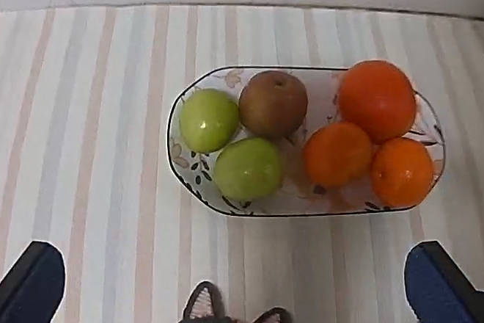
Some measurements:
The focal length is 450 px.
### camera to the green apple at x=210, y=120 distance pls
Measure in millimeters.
Its depth is about 391 mm.

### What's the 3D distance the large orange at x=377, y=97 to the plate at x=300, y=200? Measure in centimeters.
Estimated: 11.6 cm.

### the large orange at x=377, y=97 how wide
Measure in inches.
About 3.1 in across.

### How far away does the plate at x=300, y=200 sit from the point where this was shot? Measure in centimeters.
Estimated at 40.1 cm.

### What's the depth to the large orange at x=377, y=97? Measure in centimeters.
38.8 cm.

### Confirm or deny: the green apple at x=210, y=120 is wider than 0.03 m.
yes

